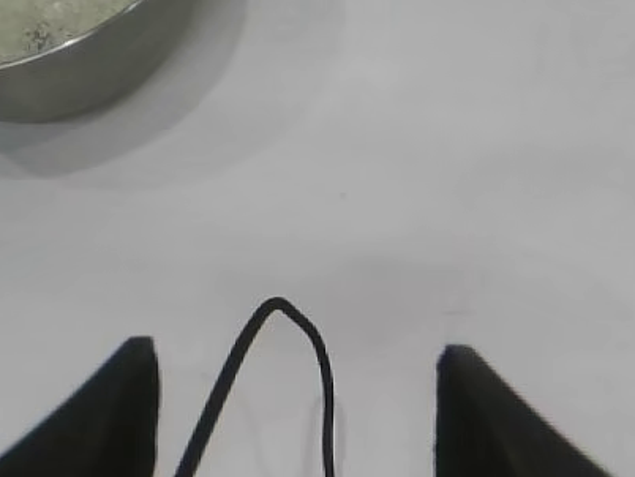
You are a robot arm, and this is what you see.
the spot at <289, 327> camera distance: 33 centimetres
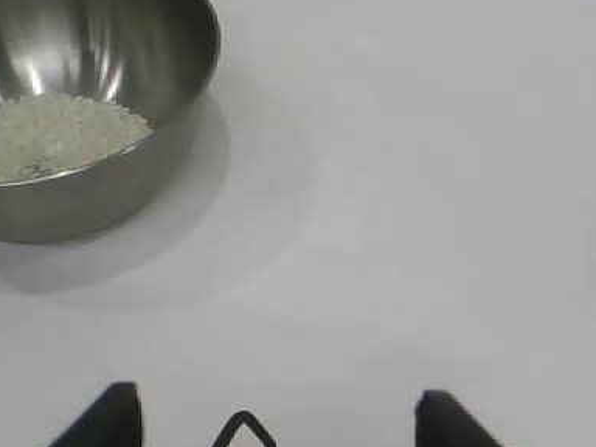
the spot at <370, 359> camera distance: 37 centimetres
